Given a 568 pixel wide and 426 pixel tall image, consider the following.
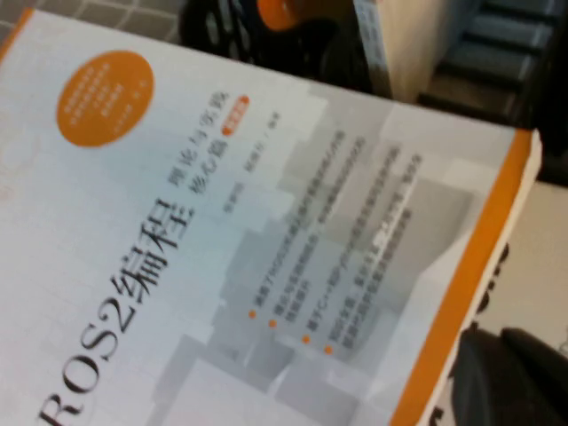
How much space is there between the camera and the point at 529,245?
0.620ft

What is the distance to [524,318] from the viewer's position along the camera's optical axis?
0.596 feet

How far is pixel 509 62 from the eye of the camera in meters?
0.312

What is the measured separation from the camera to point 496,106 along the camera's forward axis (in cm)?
31.1

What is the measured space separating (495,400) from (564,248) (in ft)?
0.390

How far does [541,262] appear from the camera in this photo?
0.186 m

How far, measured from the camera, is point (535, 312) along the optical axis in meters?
0.181

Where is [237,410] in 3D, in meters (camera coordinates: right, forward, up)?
(-0.016, 0.198, -0.068)

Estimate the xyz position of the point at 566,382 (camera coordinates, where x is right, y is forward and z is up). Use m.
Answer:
(0.047, 0.090, -0.026)

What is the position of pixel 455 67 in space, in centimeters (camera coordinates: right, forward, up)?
(10.3, 32.1, 9.4)

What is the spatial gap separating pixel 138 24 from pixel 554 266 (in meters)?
0.352

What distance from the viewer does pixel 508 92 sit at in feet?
1.008

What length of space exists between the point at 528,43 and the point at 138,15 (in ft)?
0.920

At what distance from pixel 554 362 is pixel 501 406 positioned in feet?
0.068

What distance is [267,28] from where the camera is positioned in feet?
0.941

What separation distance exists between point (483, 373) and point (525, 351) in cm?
1.2

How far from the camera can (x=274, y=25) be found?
0.287m
